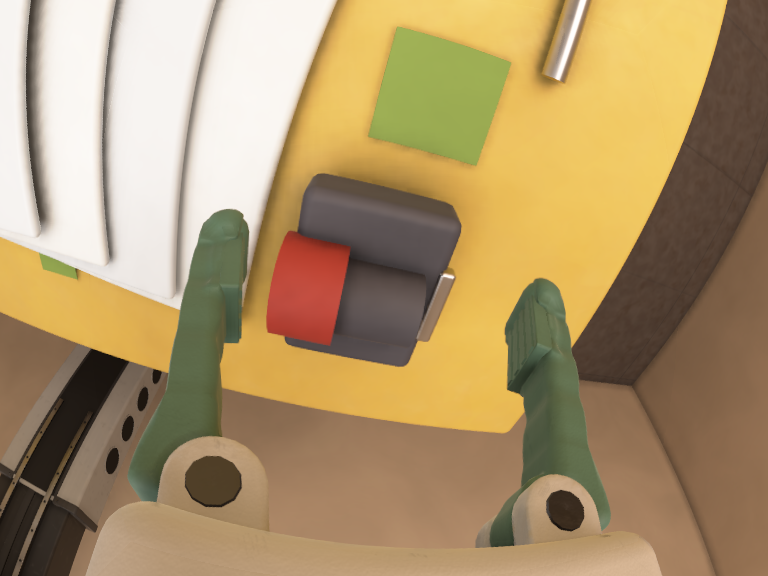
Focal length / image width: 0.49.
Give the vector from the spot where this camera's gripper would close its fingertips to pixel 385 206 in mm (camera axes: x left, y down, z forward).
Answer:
(0, -43, 80)

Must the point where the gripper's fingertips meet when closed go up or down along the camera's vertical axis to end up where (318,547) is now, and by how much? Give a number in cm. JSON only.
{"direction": "down", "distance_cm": 3.6}

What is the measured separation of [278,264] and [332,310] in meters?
0.040

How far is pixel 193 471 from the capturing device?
4.9cm

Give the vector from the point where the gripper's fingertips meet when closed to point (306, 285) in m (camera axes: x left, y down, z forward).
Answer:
(0.044, 0.003, 0.070)

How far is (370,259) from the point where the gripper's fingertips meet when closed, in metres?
0.099

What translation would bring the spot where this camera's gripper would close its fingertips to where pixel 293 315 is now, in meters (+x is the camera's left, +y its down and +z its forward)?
(0.053, 0.020, 0.074)

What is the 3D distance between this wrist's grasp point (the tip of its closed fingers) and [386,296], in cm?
8.5

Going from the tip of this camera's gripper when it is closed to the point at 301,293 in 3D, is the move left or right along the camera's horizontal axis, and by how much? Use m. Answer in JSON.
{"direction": "left", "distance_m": 0.047}

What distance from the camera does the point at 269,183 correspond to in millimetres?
251

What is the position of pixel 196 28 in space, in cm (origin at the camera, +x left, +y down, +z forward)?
(11.6, -16.1, 17.3)

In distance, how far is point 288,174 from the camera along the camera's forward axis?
0.857 ft

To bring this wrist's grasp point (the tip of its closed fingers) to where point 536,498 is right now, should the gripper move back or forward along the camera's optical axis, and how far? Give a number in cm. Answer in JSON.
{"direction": "back", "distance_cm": 7.6}

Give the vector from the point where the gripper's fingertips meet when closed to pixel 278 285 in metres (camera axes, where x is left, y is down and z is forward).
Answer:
(0.060, 0.003, 0.068)

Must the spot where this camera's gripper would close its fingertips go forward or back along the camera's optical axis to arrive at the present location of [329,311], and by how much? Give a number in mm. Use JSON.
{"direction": "forward", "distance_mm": 73}

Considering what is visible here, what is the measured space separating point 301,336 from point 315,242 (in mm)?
57

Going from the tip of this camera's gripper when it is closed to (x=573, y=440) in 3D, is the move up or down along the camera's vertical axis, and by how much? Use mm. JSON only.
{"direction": "down", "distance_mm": 41}

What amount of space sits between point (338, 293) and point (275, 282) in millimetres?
36

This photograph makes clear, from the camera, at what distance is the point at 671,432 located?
1176mm

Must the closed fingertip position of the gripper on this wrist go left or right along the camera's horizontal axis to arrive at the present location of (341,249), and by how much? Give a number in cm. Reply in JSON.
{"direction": "left", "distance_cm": 2.7}
